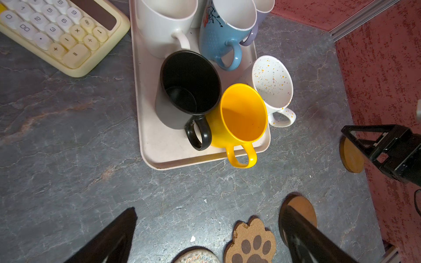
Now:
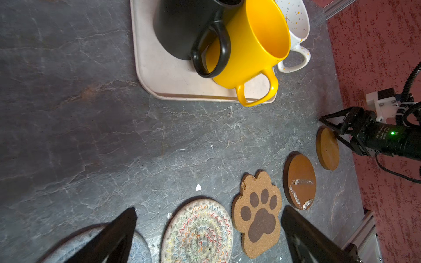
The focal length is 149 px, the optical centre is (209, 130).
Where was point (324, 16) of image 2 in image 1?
[331, 39]
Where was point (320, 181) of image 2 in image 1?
[324, 219]
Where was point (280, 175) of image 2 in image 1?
[276, 218]
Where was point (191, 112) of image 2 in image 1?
[186, 172]
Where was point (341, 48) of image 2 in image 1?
[353, 70]
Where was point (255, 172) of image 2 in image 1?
[248, 219]
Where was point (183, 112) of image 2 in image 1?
[180, 174]
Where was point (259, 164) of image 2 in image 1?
[253, 210]
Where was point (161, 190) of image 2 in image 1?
[161, 244]
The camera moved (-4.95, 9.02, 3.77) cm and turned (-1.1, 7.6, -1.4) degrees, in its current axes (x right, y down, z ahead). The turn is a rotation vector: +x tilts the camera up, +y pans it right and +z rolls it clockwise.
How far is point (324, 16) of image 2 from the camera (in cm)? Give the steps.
Same point in image 1: (331, 39)
Lens distortion: small, but non-square pixels can throw off triangulation
Depth ≈ 55.0 cm
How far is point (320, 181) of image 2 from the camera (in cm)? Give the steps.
Same point in image 1: (324, 219)
Lens distortion: small, but non-square pixels can throw off triangulation
Depth ≈ 38.3 cm
